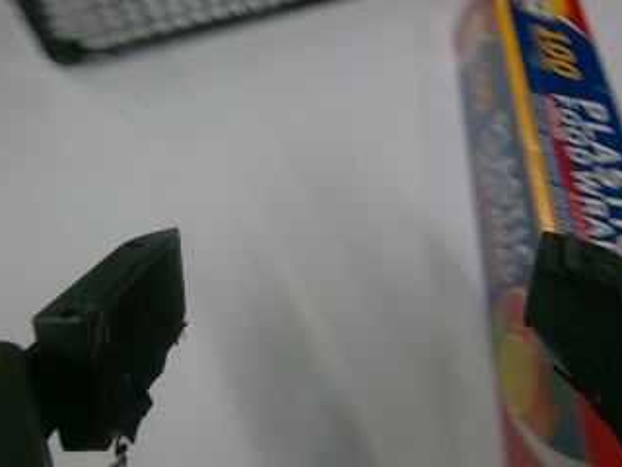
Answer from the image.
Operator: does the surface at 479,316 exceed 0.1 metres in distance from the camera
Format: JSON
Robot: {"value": true}
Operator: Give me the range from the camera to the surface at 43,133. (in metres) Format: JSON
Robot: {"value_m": 0.231}
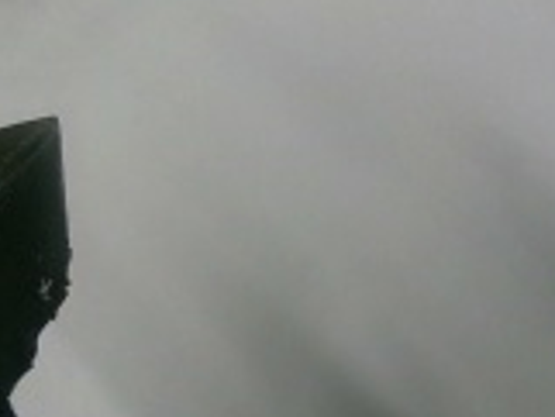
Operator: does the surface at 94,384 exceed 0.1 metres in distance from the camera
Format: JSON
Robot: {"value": true}
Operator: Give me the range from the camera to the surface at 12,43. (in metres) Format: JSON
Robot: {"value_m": 0.220}
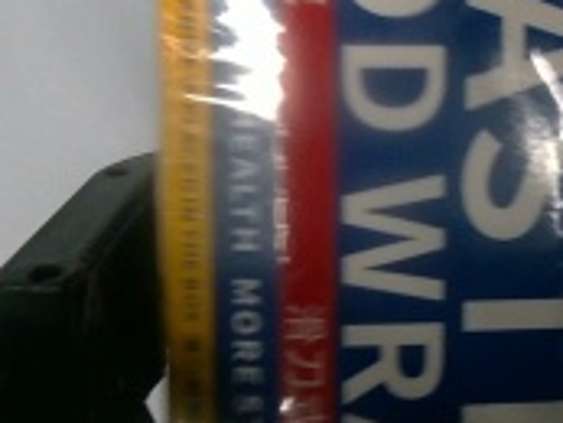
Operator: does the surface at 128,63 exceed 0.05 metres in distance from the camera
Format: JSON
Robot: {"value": true}
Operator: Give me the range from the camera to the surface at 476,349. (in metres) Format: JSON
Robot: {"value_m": 0.068}
